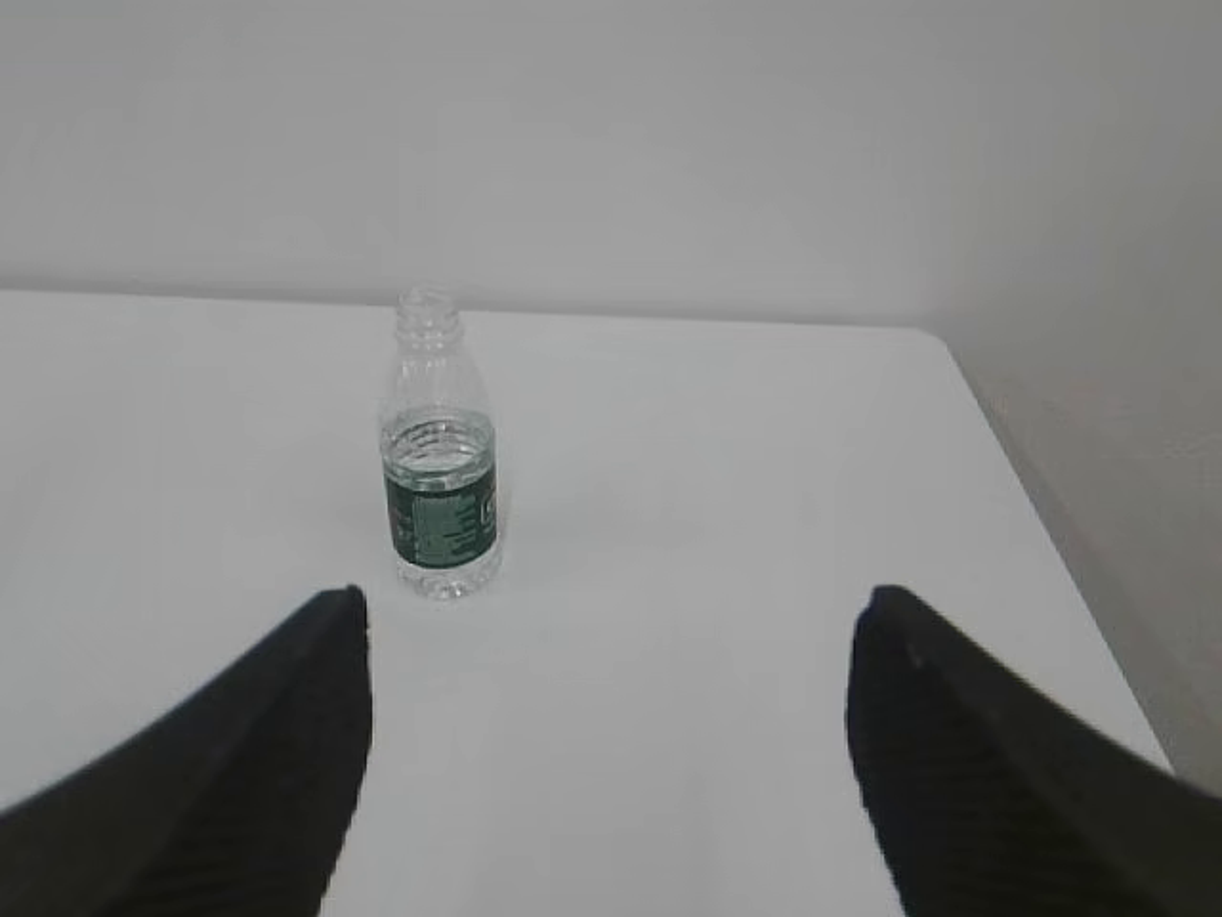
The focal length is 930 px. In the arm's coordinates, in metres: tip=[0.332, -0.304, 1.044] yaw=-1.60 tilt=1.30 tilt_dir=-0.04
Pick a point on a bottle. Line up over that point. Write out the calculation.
Bottle: pixel (442, 501)
Spot straight below the gripper: below the picture
Gap right in the picture: about -0.065 m
Gap up in the picture: about 0.264 m
Picture right, in the arm's axes = (cos(yaw), sin(yaw)) = (cos(-1.60), sin(-1.60)) = (-0.029, -1.000)
Picture up, in the arm's axes = (-sin(yaw), cos(yaw)) = (1.000, -0.029)
Move = gap right * picture right + gap up * picture up = -0.065 * (-0.029, -1.000) + 0.264 * (1.000, -0.029) = (0.266, 0.057) m
New position = tip + move = (0.332, -0.304) + (0.266, 0.057) = (0.598, -0.247) m
Distance to move = sqrt(0.266^2 + 0.057^2) = 0.272 m
Lined up already (within 0.02 m)? 0.272 >= 0.02, so no
